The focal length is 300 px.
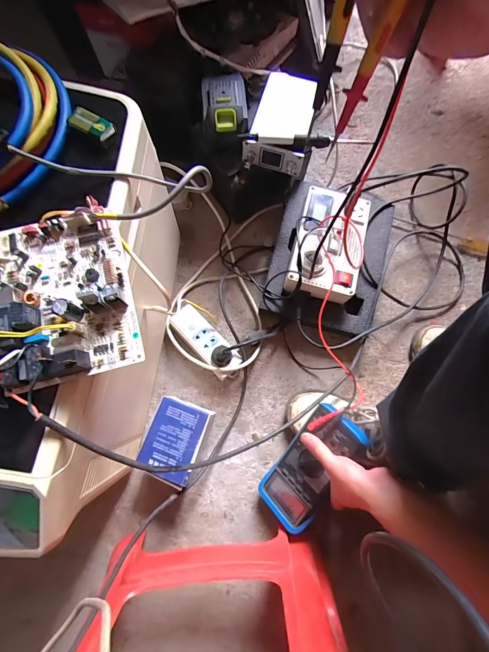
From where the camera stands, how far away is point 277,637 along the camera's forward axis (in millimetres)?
500

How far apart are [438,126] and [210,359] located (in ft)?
2.48

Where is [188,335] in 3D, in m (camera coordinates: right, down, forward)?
(-0.106, 0.018, 0.570)

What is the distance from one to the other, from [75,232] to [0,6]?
89.2 centimetres

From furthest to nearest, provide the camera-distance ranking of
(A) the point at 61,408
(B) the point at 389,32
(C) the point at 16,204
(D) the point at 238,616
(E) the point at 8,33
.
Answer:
1. (E) the point at 8,33
2. (D) the point at 238,616
3. (C) the point at 16,204
4. (A) the point at 61,408
5. (B) the point at 389,32

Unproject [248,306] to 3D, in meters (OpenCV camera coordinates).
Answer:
(0.009, -0.040, 0.614)

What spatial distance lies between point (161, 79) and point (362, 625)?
980mm

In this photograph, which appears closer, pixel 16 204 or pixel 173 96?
pixel 16 204

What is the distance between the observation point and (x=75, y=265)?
30.3 centimetres

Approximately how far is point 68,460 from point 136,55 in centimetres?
63.9

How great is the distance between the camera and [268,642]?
49.1 cm

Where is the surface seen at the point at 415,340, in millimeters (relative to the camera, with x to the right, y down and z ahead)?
(321, 28, 572)

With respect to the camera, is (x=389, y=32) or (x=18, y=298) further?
(x=18, y=298)

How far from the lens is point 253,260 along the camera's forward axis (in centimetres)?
63.6

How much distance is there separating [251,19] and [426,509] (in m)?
0.82

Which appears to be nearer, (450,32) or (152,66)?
(450,32)

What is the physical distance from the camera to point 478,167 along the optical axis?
68.5 cm

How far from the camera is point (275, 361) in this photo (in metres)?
0.59

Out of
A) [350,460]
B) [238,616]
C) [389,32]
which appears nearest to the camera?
[389,32]

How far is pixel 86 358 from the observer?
275 mm

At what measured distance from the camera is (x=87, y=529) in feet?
1.66

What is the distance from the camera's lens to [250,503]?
535mm

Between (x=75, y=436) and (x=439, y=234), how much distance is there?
0.71 meters
